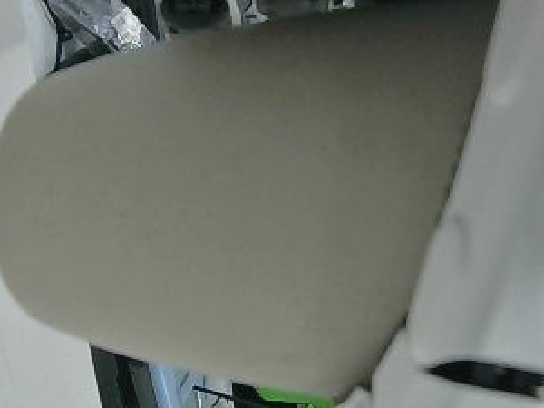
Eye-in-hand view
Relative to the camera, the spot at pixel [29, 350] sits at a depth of 20.5 inches.
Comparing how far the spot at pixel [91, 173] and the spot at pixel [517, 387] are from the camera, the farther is the spot at pixel [91, 173].
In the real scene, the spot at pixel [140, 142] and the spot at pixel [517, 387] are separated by 2.5 inches, point to point.
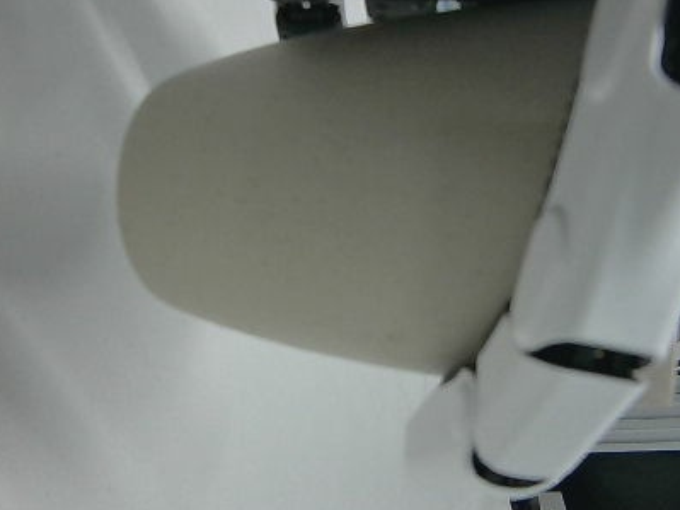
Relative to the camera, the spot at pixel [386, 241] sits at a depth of 4.5 inches.
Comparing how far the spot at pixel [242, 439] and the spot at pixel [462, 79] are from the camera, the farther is the spot at pixel [242, 439].
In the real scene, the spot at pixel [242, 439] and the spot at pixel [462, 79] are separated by 7.9 inches, point to point.
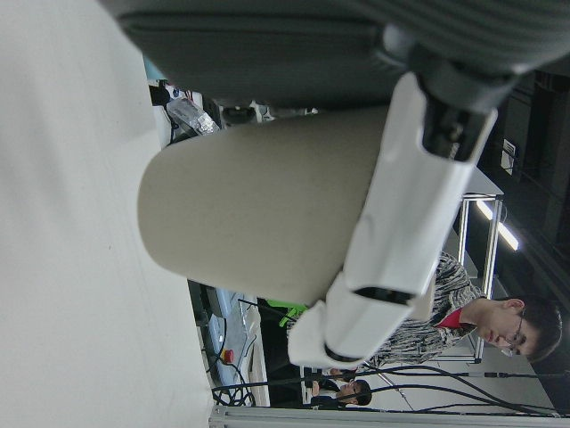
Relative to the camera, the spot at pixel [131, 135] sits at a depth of 18.3 inches.
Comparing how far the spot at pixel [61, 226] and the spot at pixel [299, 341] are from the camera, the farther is the spot at pixel [61, 226].
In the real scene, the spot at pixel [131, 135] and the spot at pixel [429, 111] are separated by 17.5 inches, point to point.
